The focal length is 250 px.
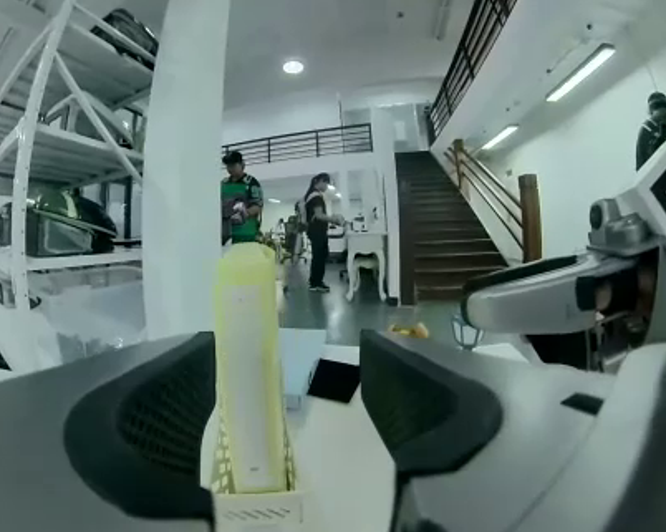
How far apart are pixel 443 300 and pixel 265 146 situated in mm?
6235

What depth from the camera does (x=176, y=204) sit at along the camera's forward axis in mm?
739

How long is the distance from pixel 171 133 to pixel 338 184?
5960 millimetres

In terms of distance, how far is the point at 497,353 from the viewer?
25.32 inches

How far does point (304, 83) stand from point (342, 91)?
3.833ft

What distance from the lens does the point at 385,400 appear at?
0.291 feet

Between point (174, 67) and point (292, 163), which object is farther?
point (292, 163)

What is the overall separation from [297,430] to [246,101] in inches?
329.98

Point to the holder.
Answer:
[252,519]

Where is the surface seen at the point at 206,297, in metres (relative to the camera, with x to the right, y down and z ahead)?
(-0.486, 0.139, 0.912)

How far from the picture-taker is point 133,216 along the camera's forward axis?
5.43 meters

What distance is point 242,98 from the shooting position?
621.4 centimetres

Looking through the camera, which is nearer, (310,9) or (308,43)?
(310,9)

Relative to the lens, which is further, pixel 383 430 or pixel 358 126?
pixel 358 126

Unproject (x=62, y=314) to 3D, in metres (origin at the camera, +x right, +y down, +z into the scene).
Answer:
(-0.952, 0.240, 0.609)

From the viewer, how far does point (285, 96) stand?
20.481ft

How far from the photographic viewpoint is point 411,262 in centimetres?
259.2

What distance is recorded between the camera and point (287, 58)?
5049mm
